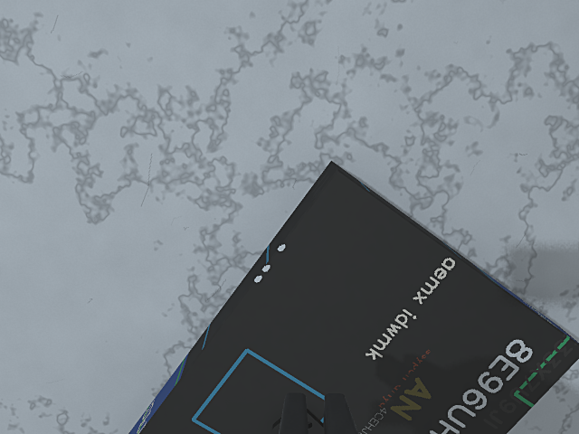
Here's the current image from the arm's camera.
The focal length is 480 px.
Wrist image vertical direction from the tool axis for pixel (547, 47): Up
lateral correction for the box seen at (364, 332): Right
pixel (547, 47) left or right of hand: Right
